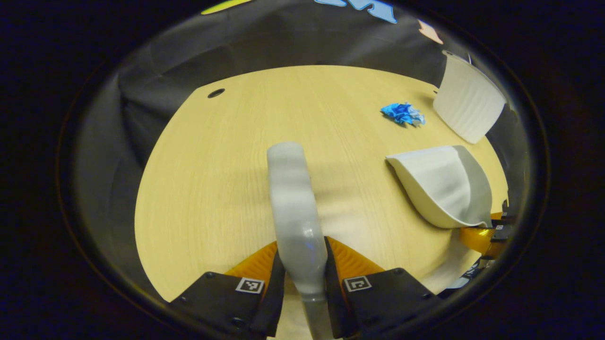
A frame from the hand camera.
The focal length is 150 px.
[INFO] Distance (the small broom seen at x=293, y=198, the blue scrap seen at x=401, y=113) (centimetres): 26.5
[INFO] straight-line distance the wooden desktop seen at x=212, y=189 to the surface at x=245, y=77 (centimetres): 47.6
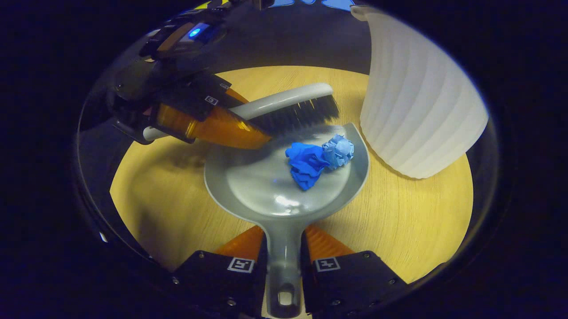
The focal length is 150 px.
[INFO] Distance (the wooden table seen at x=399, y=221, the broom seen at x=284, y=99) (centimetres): 24.8
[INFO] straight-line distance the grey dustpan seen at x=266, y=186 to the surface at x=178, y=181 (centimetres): 20.2
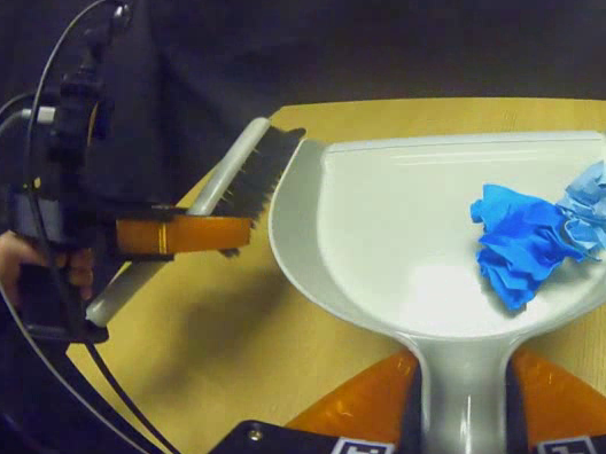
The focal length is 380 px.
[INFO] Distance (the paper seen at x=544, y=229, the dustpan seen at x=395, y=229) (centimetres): 7.2
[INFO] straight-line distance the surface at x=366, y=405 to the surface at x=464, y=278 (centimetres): 8.5
